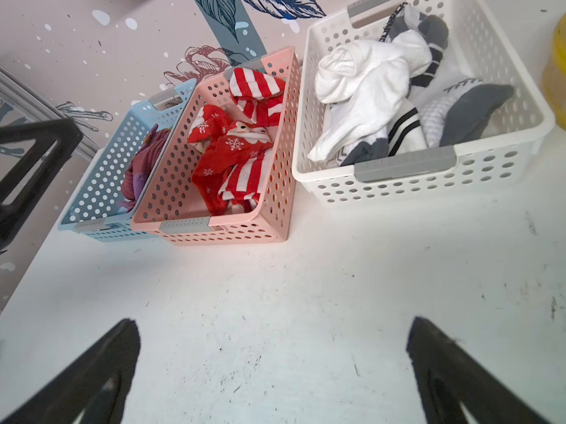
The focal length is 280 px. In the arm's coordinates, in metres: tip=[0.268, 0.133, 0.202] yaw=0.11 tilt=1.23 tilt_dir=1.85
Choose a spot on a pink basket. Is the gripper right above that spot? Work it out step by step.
Pink basket: pixel (175, 199)
Where the gripper would land: (377, 395)
Gap right in the image ~ -0.250 m
Gap up in the image ~ 0.244 m
Image right, in the arm's axes = (cos(yaw), sin(yaw)) = (cos(0.11), sin(0.11)) = (0.994, 0.110)
Image up, in the arm's axes = (-sin(yaw), cos(yaw)) = (-0.110, 0.994)
Move = gap right * image right + gap up * image up = -0.250 * (0.994, 0.110) + 0.244 * (-0.110, 0.994) = (-0.275, 0.215) m
Target = tip + move = (0.268, 0.133) + (-0.275, 0.215) = (-0.007, 0.348) m
Distance to move = sqrt((-0.275)**2 + 0.215**2) = 0.349 m
Lined up (within 0.02 m)? 0.349 >= 0.02, so no
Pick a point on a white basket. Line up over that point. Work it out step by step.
White basket: pixel (488, 162)
Where the gripper would land: (377, 395)
Gap right in the image ~ 0.137 m
Gap up in the image ~ 0.141 m
Image right, in the arm's axes = (cos(yaw), sin(yaw)) = (cos(0.11), sin(0.11)) = (0.994, 0.110)
Image up, in the arm's axes = (-sin(yaw), cos(yaw)) = (-0.110, 0.994)
Move = gap right * image right + gap up * image up = 0.137 * (0.994, 0.110) + 0.141 * (-0.110, 0.994) = (0.121, 0.155) m
Target = tip + move = (0.268, 0.133) + (0.121, 0.155) = (0.389, 0.288) m
Distance to move = sqrt(0.121**2 + 0.155**2) = 0.197 m
Lined up to begin with (within 0.02 m)? 0.197 >= 0.02, so no
